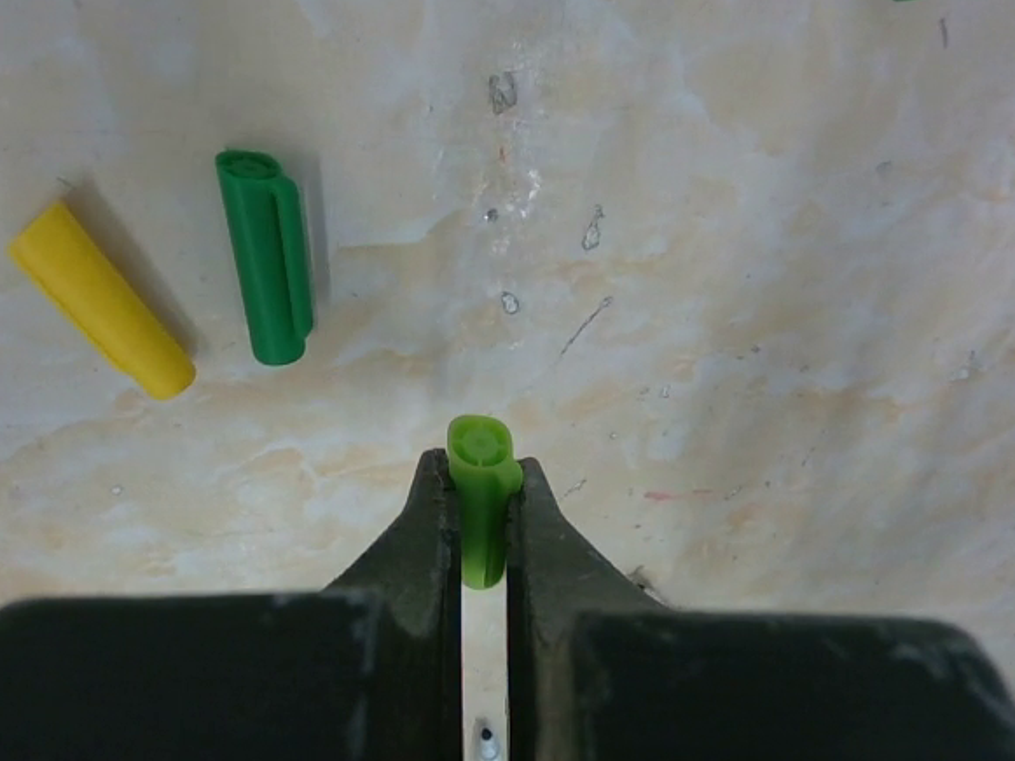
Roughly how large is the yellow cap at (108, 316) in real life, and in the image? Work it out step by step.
True size ≈ 4.0 cm
Opposite edges: (32, 223), (172, 395)
Size in pixels = √((172 - 32)² + (395 - 223)²) = 222 px
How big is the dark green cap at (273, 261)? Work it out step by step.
True size ≈ 4.1 cm
Opposite edges: (252, 152), (293, 359)
Size in pixels = √((293 - 252)² + (359 - 152)²) = 211 px
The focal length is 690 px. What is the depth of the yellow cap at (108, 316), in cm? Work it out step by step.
Distance from the camera = focal length · true size / size in pixels = 690 · 4.0 / 222 = 12.4 cm
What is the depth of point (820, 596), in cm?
28.5
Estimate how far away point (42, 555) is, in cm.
16.5
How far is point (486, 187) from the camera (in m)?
0.14
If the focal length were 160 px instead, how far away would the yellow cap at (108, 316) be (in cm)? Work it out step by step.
Distance from the camera = focal length · true size / size in pixels = 160 · 4.0 / 222 = 2.9 cm
